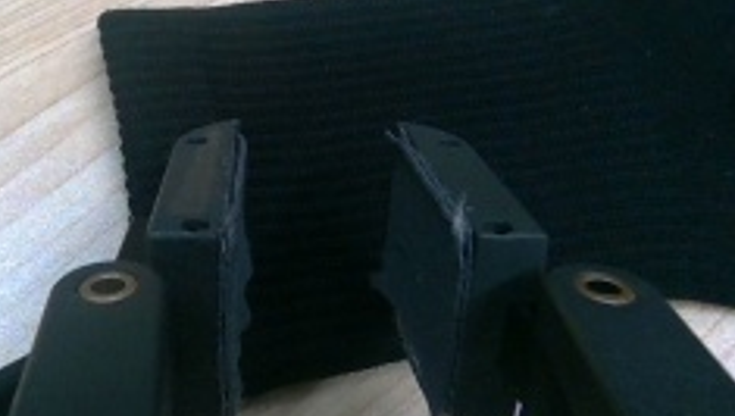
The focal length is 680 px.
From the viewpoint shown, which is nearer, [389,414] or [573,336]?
[573,336]

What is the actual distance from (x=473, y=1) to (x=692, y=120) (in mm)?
49

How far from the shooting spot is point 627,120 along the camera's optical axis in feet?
0.464

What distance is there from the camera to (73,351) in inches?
2.32

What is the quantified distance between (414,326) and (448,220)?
0.060ft

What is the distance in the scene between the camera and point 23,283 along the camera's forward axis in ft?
0.363

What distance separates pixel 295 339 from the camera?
107mm

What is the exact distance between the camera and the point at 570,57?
145 mm

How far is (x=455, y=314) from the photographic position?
0.258 feet

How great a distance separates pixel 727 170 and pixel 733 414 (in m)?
0.093

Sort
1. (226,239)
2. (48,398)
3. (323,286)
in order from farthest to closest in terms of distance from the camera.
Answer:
1. (323,286)
2. (226,239)
3. (48,398)

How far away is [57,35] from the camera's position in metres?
0.130

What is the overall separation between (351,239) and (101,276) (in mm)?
44

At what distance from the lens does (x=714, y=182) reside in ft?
0.459

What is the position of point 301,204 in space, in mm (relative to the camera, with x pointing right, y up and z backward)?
(-10, 1, -106)

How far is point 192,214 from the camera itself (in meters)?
0.076

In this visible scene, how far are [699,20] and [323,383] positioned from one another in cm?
11.2

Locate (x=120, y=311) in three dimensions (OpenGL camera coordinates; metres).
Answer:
(-0.024, -0.010, -0.065)

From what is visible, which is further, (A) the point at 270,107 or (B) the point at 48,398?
(A) the point at 270,107

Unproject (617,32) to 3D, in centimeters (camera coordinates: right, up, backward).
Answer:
(5.1, 3.7, -15.0)

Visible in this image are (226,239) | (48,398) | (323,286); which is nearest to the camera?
(48,398)

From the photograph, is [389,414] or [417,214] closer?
[417,214]

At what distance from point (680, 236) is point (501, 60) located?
0.046 metres
